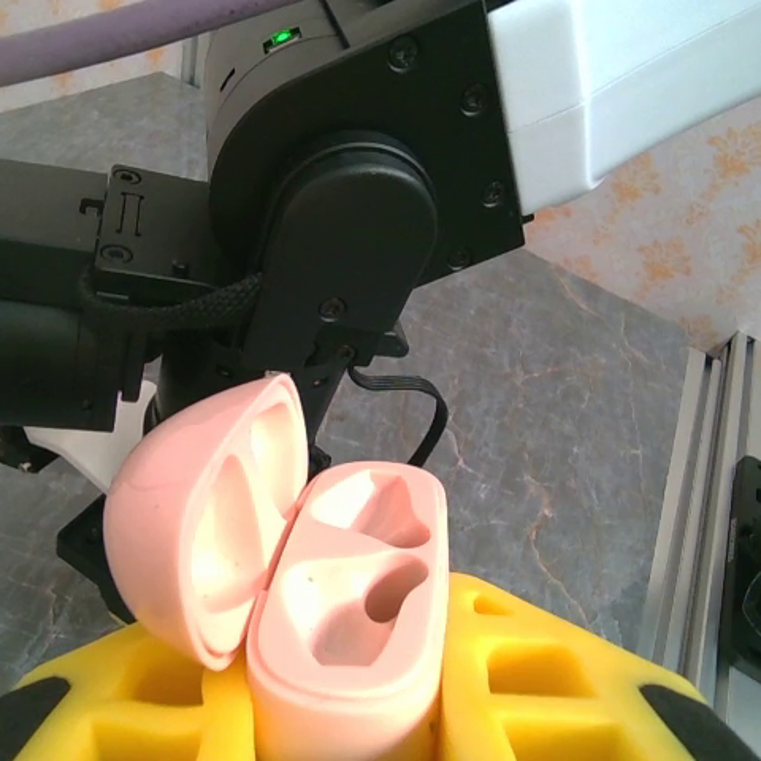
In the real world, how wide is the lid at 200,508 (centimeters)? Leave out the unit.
2.2
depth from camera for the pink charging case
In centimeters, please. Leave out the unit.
7.2
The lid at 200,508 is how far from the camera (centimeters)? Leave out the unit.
6.5
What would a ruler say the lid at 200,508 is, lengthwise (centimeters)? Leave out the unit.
3.2
